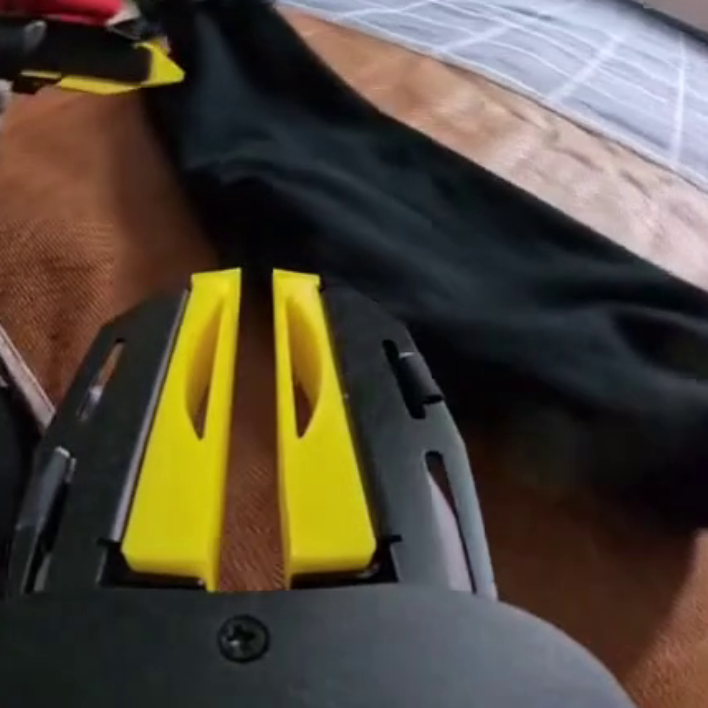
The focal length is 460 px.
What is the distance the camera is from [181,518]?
0.07 m

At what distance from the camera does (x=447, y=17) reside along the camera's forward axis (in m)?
0.80

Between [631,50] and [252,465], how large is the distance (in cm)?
132.0

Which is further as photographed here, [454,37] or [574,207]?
[454,37]

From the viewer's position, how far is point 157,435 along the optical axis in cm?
7.5

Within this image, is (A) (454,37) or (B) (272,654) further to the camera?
(A) (454,37)

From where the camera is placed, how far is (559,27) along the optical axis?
916 millimetres

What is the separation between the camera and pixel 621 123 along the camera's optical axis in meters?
0.61

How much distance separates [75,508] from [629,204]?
575 millimetres

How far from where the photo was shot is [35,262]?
29.3cm

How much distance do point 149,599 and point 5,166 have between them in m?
0.48

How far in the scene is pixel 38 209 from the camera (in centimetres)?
31.9

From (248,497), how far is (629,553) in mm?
222

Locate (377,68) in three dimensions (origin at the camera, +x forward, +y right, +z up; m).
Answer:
(0.573, 0.045, 0.396)

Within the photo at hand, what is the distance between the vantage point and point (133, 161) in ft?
1.20

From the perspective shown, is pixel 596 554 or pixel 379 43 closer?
pixel 596 554

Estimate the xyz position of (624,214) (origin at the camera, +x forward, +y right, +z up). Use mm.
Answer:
(453, 302, 141)

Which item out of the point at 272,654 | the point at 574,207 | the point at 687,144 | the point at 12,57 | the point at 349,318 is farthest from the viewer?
the point at 687,144

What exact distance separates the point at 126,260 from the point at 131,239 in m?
0.02

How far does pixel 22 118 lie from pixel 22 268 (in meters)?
0.26

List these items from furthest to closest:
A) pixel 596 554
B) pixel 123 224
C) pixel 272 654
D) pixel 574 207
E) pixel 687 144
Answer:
pixel 687 144, pixel 574 207, pixel 123 224, pixel 596 554, pixel 272 654

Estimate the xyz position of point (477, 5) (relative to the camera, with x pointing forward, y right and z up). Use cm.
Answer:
(91.4, 33.6, 82.5)

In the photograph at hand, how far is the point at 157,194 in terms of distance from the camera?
13.56 inches
